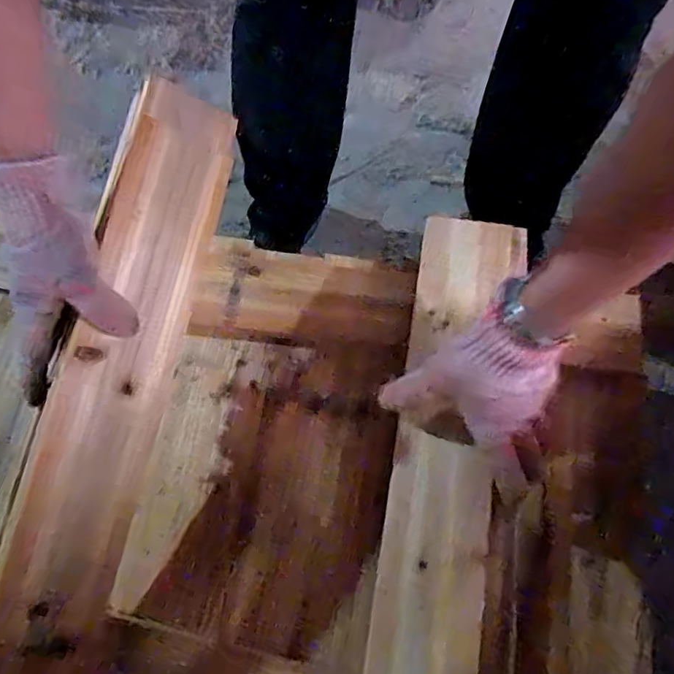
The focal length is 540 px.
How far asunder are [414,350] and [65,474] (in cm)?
31.9

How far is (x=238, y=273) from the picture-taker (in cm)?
56.7

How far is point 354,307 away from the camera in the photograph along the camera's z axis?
575mm

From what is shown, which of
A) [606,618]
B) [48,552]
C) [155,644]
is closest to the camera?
[48,552]

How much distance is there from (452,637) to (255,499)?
20.2 cm

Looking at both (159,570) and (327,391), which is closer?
(159,570)

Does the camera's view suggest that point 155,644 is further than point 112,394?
Yes

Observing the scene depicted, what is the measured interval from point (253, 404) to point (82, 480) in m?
0.195

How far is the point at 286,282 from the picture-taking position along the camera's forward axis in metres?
0.575

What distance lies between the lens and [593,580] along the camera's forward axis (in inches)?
20.18

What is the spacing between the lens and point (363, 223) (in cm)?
90.6

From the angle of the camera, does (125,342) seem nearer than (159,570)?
Yes

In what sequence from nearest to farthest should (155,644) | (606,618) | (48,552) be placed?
(48,552) → (155,644) → (606,618)

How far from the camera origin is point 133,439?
40.0cm

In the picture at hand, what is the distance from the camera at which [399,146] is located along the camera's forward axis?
3.155 ft

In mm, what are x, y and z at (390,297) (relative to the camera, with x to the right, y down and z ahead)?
(53, -42, 578)

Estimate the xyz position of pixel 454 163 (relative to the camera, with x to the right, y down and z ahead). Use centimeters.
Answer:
(19.6, -29.8, 95.9)

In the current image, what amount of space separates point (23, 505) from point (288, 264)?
13.56 inches

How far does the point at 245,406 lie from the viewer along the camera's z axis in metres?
0.535

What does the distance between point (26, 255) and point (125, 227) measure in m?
0.075

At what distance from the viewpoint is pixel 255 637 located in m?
0.463

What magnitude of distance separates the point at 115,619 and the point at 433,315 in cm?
39.3

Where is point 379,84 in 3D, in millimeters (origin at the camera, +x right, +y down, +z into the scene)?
(71, -461, 1003)
